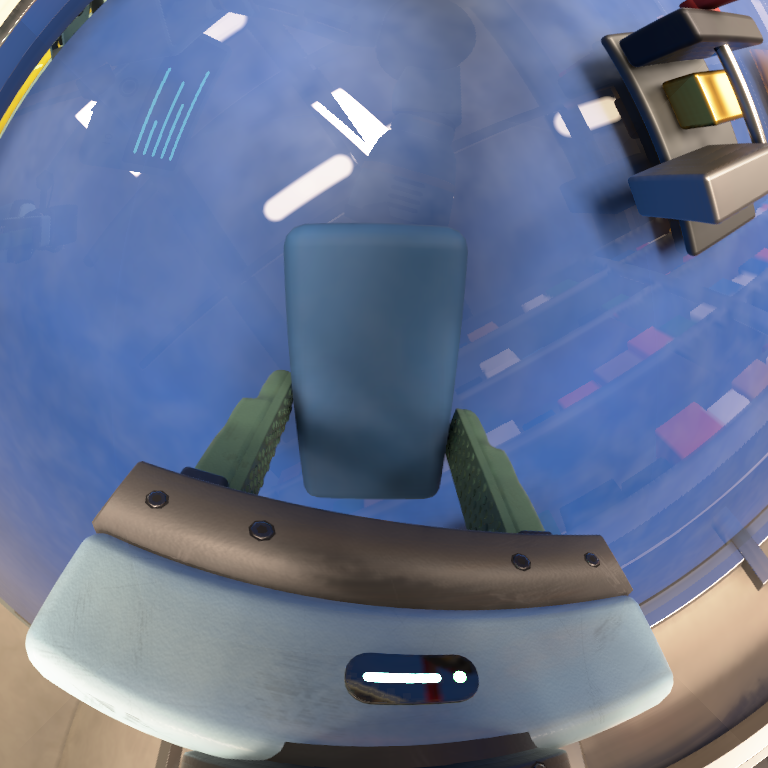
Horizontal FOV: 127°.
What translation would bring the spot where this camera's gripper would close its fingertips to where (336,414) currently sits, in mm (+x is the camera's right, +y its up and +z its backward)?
(-13, 0, 20)

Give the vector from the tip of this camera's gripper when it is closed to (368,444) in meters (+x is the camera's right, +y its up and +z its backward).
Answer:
(-0.001, -0.013, 0.013)

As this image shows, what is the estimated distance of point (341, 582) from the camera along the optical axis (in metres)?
0.049

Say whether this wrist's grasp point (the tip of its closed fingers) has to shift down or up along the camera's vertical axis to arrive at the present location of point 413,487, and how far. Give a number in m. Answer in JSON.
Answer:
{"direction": "down", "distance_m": 0.034}

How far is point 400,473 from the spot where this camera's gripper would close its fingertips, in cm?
3.0

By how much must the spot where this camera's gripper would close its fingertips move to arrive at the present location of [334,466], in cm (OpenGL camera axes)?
(-1.6, -2.3, 0.9)

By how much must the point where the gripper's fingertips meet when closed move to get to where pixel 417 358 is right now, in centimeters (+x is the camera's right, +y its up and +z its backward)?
(1.7, 2.1, 2.9)

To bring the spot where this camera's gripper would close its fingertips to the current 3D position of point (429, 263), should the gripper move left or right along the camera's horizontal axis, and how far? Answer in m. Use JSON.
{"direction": "right", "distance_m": 0.020}

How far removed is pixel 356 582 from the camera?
1.96 inches

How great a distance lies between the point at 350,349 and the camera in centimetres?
12.1

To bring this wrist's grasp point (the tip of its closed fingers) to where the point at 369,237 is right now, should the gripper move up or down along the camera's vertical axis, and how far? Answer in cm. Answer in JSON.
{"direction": "up", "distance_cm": 5.9}

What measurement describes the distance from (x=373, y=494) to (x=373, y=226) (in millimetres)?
111

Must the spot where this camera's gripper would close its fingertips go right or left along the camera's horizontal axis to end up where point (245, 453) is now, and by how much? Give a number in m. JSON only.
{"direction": "left", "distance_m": 0.034}

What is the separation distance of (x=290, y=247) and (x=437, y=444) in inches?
3.71

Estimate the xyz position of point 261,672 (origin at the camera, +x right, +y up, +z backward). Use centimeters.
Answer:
(-1.5, -3.6, -3.1)

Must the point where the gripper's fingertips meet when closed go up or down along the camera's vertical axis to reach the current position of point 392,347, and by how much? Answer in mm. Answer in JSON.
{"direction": "up", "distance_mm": 24}

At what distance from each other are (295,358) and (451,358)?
57 mm

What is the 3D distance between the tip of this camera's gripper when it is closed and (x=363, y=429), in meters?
0.018

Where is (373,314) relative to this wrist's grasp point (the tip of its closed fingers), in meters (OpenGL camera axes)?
(0.001, 0.035, 0.036)

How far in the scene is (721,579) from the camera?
0.336 meters
